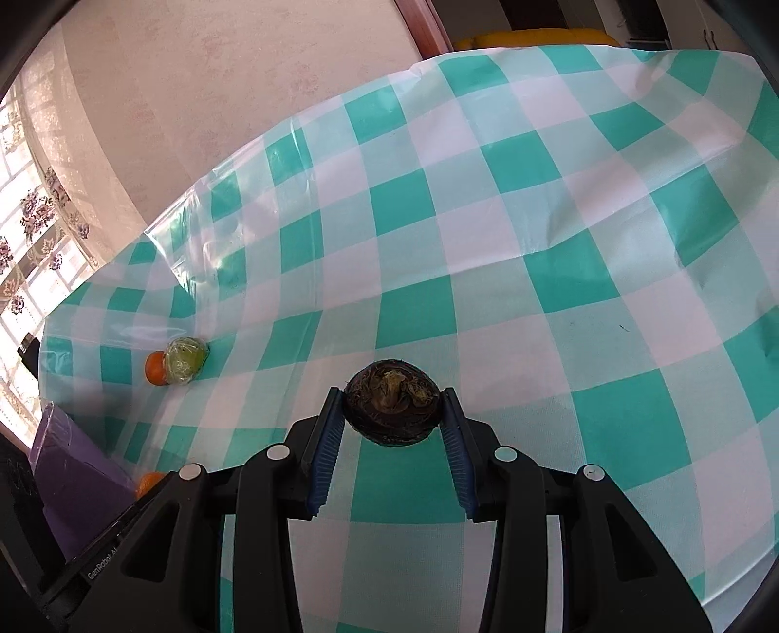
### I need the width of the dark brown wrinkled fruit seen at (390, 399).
About 3.8 cm.

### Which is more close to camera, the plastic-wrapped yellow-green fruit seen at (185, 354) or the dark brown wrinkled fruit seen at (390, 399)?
The dark brown wrinkled fruit.

